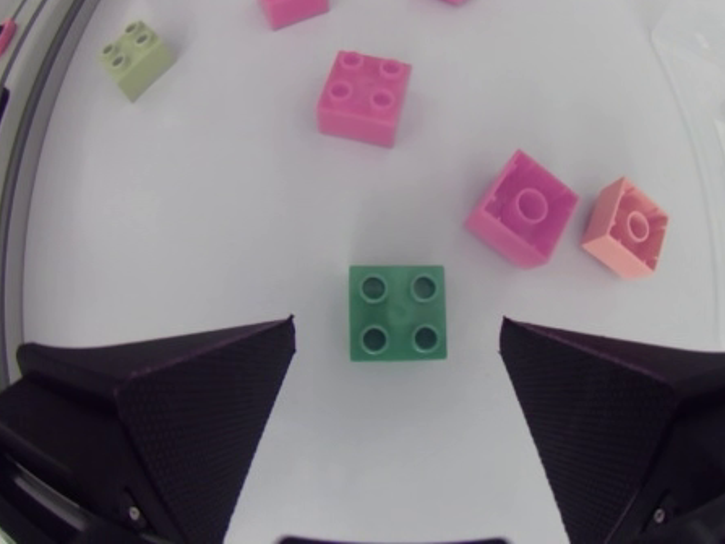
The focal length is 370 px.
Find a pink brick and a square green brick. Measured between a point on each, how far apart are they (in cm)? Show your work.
Pink brick: pixel (519, 216), depth ≈ 12.7 cm
Square green brick: pixel (396, 293), depth ≈ 11.8 cm
Gap in the image plane ≈ 5.0 cm
Depth gap = 12.7 - 11.8 = 0.9 cm
Straight-line distance = sqrt(gap in the image plane^2 + depth gap^2) = sqrt(5.0^2 + 0.9^2) = 5.1 cm
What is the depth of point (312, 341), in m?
0.129
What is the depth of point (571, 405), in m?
0.066
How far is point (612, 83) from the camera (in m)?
0.180
